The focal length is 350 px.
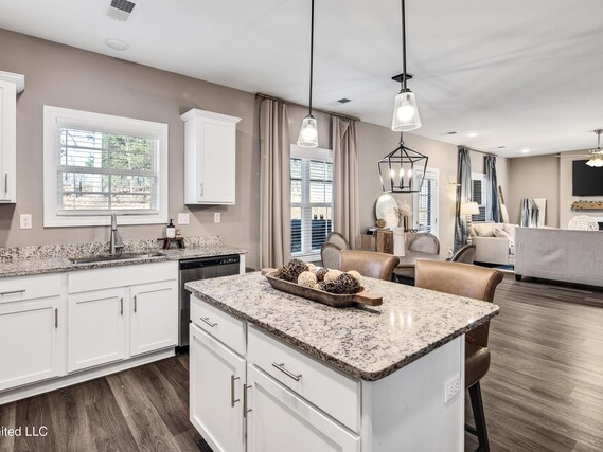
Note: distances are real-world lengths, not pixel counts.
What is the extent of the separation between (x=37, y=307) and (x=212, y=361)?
1551mm

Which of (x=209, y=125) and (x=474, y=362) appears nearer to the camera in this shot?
(x=474, y=362)

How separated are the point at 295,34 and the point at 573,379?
3.46 m

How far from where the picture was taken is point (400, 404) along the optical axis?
3.59 ft

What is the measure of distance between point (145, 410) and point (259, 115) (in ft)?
10.7

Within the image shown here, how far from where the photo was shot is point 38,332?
2391 millimetres

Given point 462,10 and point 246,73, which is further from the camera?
point 246,73

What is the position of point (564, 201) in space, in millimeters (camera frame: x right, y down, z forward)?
(6656, -618, 9058)

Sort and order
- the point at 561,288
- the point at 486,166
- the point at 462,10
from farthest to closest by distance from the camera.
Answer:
the point at 486,166 > the point at 561,288 > the point at 462,10

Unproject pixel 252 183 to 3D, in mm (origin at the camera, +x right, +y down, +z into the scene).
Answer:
(-596, -515, 4245)

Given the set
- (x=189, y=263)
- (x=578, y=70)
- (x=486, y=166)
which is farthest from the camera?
(x=486, y=166)

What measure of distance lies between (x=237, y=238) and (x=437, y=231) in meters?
4.76

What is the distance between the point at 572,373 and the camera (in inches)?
111

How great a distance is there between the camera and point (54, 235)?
2.93 m

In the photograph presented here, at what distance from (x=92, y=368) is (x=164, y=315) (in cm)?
63

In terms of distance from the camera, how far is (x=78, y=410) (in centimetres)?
228

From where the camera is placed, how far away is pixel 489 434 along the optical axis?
6.81 ft

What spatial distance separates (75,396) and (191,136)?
2424 millimetres

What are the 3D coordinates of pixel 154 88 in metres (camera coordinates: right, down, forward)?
(-1.47, -1.37, 3.45)

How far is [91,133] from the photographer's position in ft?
10.3

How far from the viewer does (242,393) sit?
1.48 meters

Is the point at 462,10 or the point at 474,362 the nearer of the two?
the point at 474,362

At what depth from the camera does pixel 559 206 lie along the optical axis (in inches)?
364
